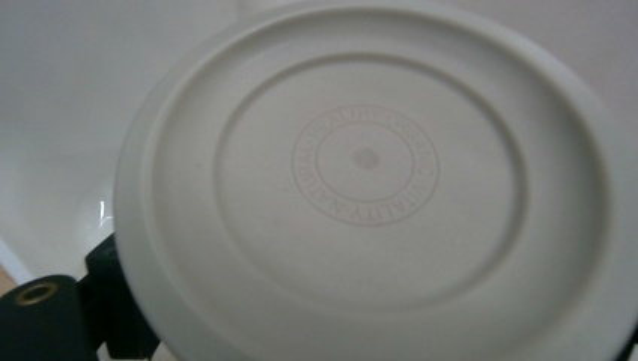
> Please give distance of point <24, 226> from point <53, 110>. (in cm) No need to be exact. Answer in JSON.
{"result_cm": 4}
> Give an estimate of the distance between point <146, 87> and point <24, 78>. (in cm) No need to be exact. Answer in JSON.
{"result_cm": 4}
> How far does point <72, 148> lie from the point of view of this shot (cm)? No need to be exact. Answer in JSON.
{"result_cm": 13}
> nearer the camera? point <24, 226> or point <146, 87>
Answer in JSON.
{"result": "point <24, 226>"}
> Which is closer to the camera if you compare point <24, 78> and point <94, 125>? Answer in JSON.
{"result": "point <24, 78>"}
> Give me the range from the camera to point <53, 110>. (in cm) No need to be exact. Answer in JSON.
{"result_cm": 12}
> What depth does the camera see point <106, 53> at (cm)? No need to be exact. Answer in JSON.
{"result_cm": 12}
